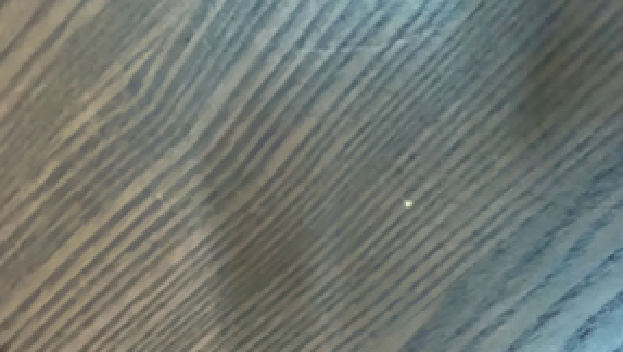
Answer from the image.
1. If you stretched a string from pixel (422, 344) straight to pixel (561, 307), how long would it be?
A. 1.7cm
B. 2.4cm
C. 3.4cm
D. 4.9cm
C
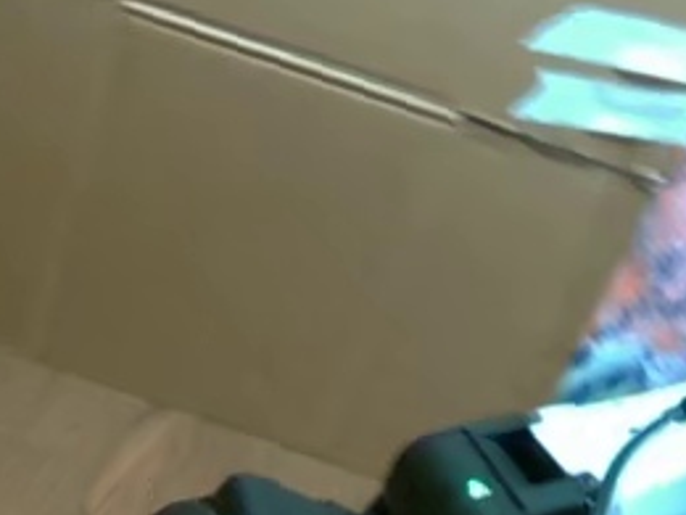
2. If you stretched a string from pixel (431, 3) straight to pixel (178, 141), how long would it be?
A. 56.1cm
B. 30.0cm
B
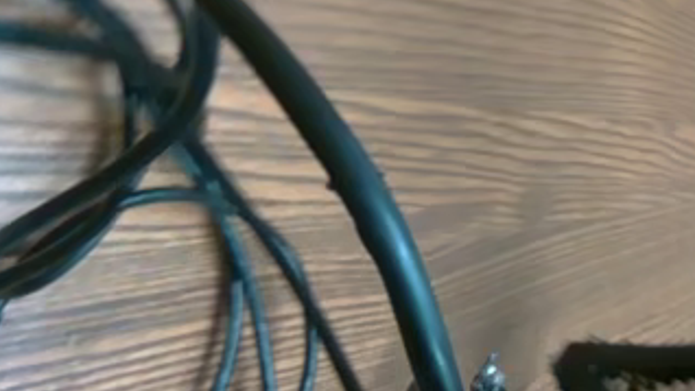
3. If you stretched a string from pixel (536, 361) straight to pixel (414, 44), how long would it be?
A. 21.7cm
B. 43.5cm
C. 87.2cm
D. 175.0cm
A
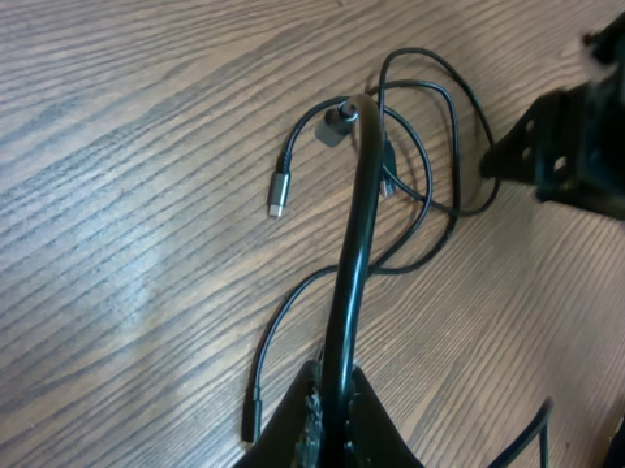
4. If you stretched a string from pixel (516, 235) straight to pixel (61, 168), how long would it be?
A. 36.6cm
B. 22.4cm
A
